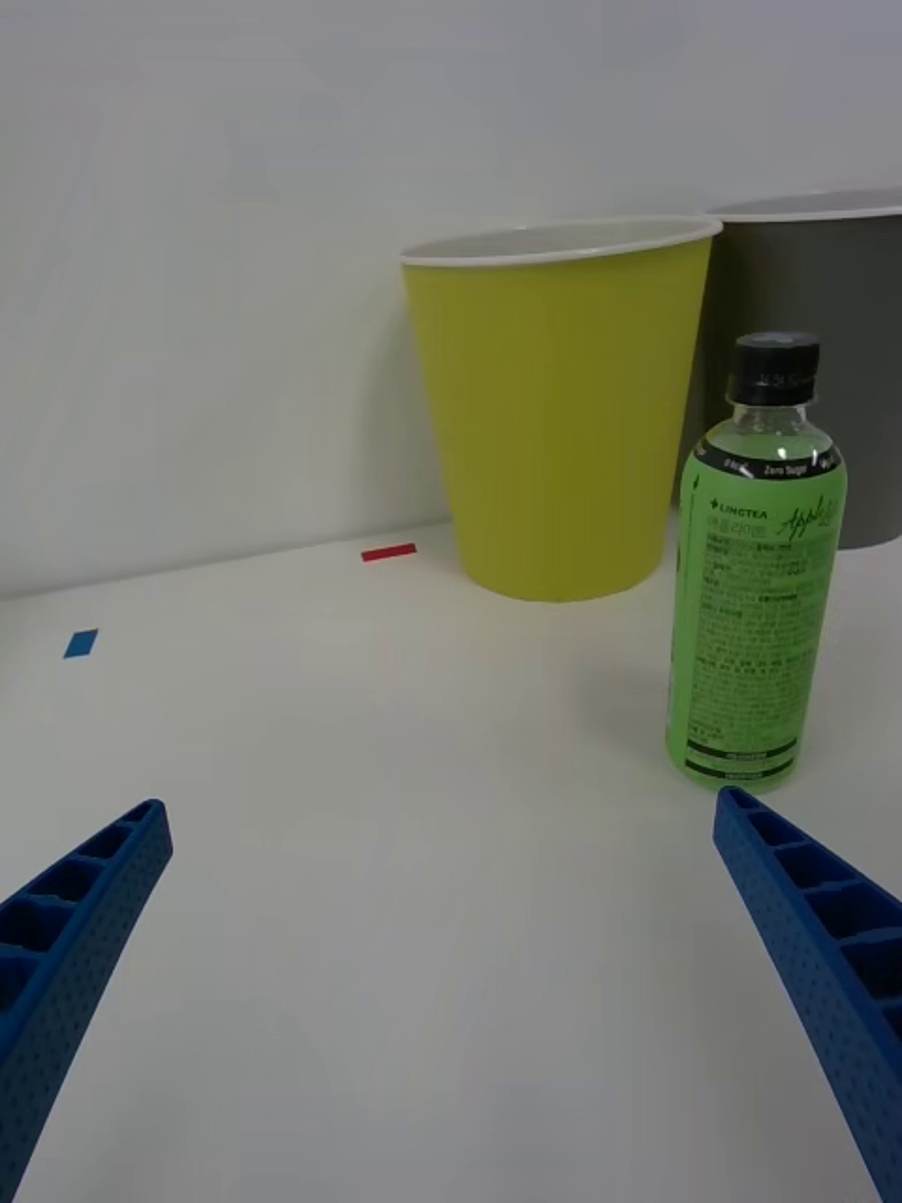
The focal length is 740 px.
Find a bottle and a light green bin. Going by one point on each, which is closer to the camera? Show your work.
Bottle: at (754, 585), depth ≈ 29.4 cm
Light green bin: at (562, 405), depth ≈ 44.2 cm
Depths: 29.4 < 44.2
Closer to the camera: bottle
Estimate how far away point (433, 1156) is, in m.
0.226
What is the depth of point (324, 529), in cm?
64.7
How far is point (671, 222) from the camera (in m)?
0.505
